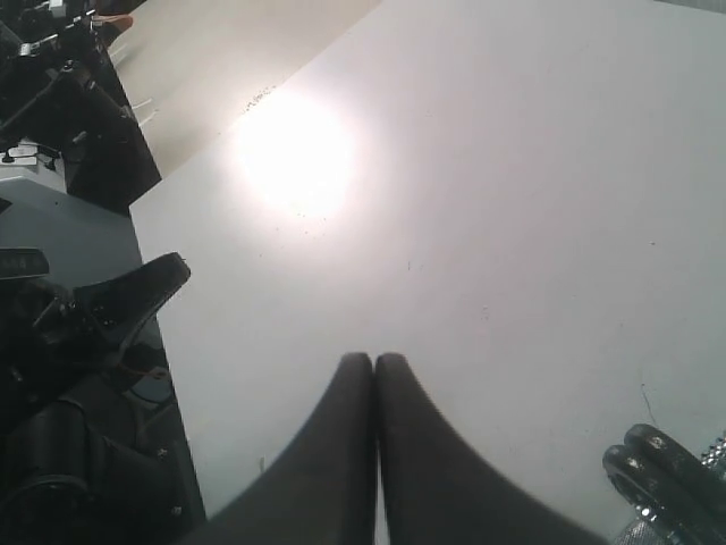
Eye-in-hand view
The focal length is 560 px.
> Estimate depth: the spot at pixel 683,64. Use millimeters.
595 mm
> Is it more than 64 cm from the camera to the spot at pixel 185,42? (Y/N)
Y
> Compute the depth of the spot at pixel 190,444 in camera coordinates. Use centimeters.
58.3 cm
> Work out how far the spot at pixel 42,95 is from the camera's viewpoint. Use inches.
49.2 in
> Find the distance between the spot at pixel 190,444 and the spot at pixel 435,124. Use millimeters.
481 mm
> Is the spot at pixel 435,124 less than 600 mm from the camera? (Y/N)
N
